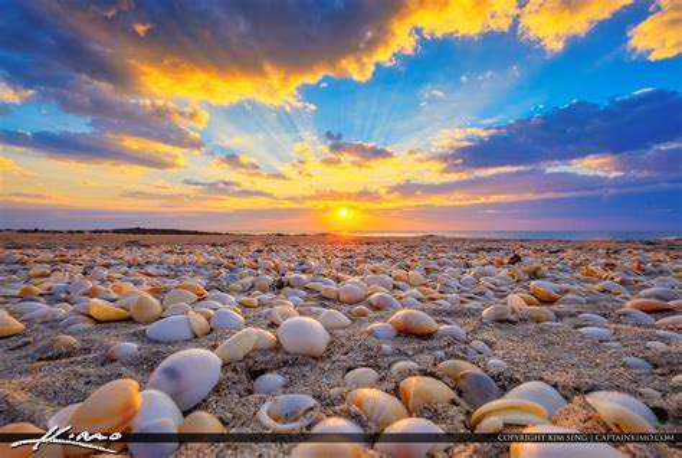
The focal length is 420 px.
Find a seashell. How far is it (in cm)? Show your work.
Location: (508, 408)
Edges: (472, 414), (544, 408)
Size in pixels = sqrt((544 - 472)^2 + (414 - 408)^2) = 72 px
Real size ≈ 3.6 cm
Depth = focal length * real size / size in pixels = 420 * 3.6 / 72 = 21.0 cm
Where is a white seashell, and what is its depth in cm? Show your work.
Location: (187, 376)
Edges: (147, 388), (220, 365)
Size in pixels = sqrt((220 - 147)^2 + (388 - 365)^2) = 77 px
Real size ≈ 4.3 cm
Depth = focal length * real size / size in pixels = 420 * 4.3 / 77 = 23.5 cm
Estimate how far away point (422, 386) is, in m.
0.230
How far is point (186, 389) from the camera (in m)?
0.231
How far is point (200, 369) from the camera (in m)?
0.240
